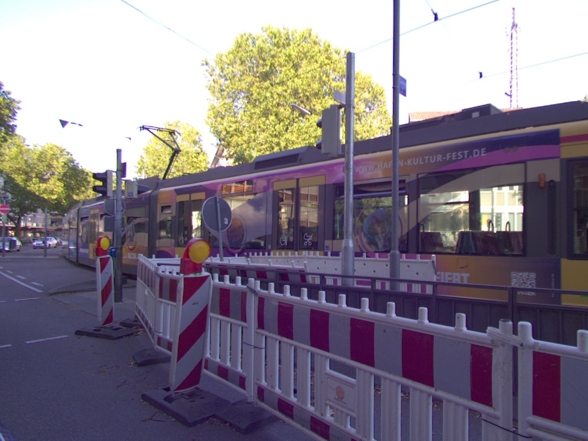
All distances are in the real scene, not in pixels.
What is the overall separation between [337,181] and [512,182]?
3065mm

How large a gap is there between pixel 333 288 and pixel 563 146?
372cm

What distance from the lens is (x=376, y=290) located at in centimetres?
603

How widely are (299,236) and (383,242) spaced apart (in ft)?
6.76

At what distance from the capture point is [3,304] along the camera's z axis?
9.46 metres

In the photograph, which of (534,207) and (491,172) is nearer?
(534,207)

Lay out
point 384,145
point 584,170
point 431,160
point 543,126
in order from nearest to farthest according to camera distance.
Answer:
point 584,170, point 543,126, point 431,160, point 384,145

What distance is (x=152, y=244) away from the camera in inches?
507

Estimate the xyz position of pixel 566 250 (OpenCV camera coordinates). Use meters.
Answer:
(3.50, 0.37, 5.02)

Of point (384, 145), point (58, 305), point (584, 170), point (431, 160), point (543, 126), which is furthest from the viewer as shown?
point (58, 305)

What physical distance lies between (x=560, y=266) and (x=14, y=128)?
4585cm

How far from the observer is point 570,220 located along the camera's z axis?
5.03 meters

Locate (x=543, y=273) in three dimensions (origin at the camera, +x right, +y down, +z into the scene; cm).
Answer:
(327, 67, 514)

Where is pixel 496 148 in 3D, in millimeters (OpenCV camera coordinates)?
(2853, -981, 5600)

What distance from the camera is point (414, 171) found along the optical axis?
647cm

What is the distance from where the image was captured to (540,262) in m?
5.19

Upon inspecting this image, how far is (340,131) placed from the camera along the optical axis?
4.95 m

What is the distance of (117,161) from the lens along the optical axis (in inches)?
369

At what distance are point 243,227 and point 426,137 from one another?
4779 mm

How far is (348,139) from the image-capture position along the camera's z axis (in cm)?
479

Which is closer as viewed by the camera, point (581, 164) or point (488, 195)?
point (581, 164)

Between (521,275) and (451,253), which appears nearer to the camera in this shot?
(521,275)

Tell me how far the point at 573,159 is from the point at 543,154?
35 centimetres
